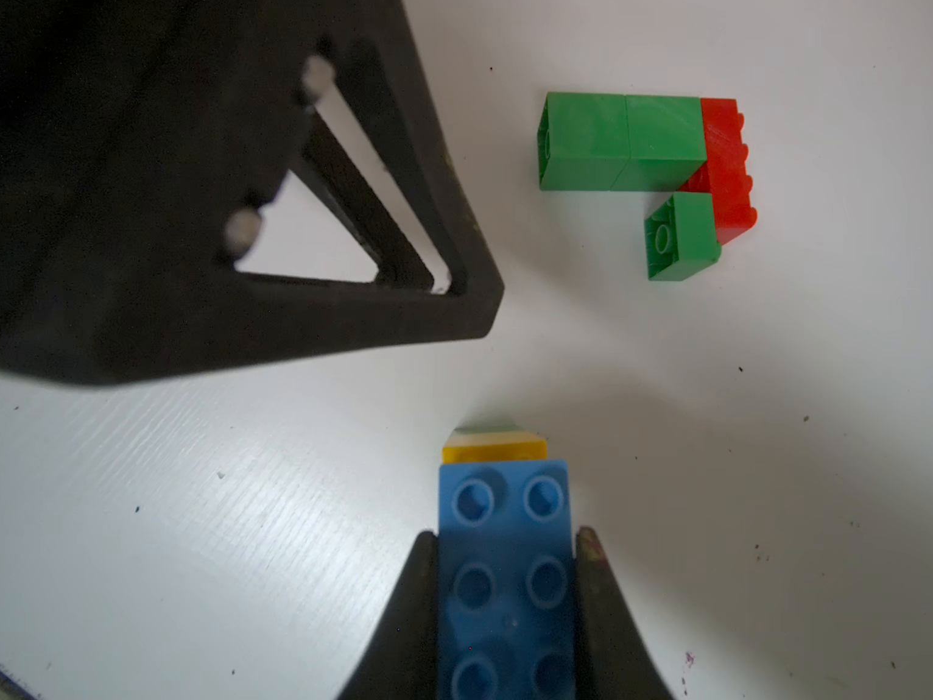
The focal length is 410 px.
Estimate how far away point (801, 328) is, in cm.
22.9
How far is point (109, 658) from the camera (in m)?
0.169
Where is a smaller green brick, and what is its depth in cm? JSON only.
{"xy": [682, 237], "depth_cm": 19.2}
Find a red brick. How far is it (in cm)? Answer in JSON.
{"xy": [727, 158], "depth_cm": 20.6}
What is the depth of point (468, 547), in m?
0.085
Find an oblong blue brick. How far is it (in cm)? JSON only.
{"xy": [504, 576], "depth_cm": 8.4}
